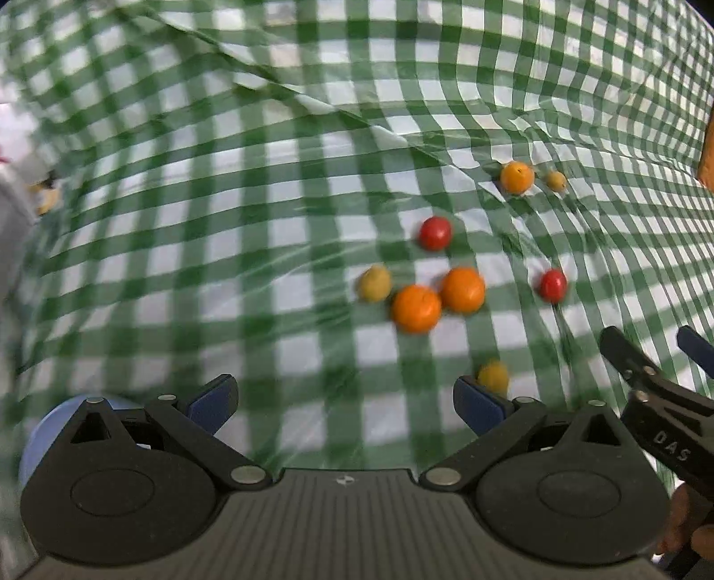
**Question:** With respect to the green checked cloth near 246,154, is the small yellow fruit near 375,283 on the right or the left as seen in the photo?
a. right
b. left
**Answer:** a

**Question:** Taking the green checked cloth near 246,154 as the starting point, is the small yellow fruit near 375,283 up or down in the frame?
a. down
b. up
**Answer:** a

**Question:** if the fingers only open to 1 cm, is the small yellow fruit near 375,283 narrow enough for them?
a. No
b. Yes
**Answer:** a

